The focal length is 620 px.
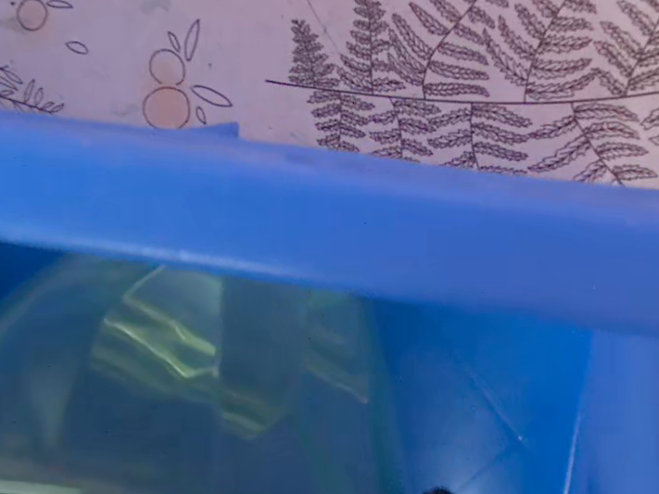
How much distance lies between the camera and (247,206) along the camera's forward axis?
65 mm

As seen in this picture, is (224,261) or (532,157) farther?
(532,157)

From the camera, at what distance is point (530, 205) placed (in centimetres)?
5.9

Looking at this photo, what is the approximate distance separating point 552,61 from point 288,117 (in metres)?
0.068

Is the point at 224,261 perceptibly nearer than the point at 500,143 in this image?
Yes

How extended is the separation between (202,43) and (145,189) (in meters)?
0.107

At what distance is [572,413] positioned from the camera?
0.155 metres

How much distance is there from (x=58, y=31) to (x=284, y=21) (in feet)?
0.202

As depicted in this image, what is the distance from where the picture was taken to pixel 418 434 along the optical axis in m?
0.166

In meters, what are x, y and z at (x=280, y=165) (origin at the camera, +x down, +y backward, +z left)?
(-0.008, -0.064, 0.005)

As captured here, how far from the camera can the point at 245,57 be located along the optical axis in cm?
16.2

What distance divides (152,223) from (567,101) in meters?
0.114

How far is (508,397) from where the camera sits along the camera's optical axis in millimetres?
158

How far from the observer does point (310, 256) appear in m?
0.065

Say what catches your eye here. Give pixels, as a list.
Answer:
- clear green glass cup (106, 403)

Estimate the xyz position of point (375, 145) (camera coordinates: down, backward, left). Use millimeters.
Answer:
(-25, -159, -13)

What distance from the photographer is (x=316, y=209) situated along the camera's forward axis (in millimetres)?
64

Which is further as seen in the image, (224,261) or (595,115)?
(595,115)
